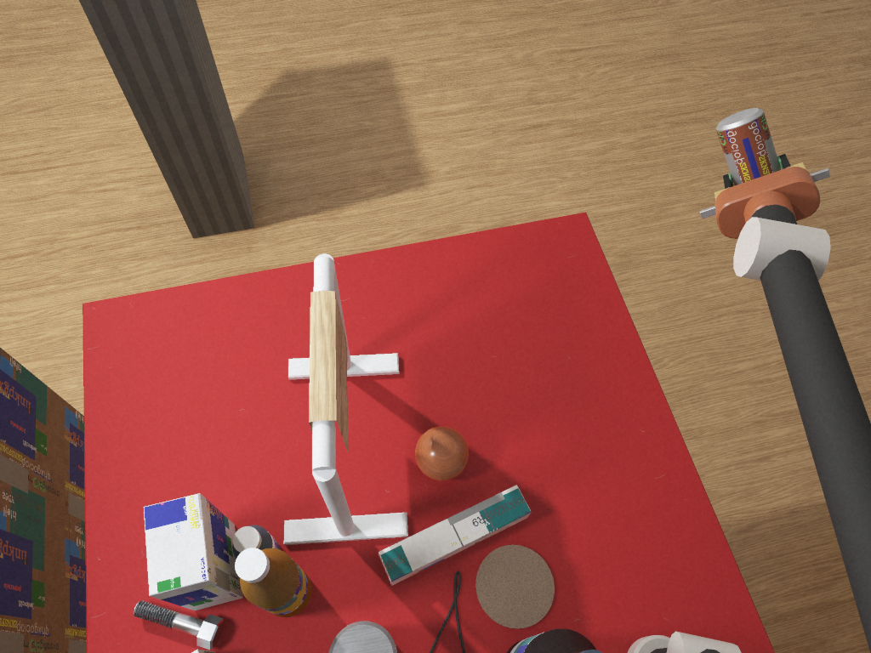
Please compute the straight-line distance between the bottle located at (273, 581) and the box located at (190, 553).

0.095 metres

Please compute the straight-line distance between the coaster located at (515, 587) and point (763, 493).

1.247 metres

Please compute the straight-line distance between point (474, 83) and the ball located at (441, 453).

1.944 metres

